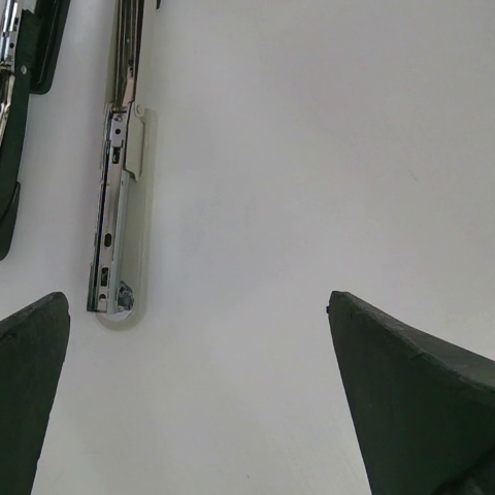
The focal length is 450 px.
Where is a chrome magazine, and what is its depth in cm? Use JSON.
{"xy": [116, 196], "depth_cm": 28.7}
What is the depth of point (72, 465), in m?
0.31
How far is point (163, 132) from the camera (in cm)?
30.9
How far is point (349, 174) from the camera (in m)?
0.27
